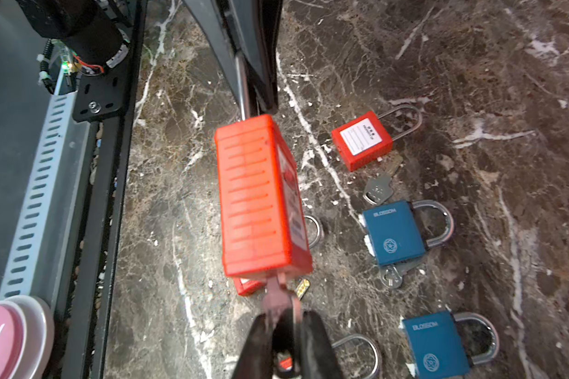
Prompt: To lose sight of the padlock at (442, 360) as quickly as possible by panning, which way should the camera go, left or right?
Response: left

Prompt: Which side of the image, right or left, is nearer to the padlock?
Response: right

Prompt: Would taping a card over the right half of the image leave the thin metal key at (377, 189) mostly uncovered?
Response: no

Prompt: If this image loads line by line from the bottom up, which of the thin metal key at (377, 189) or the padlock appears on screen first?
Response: the padlock

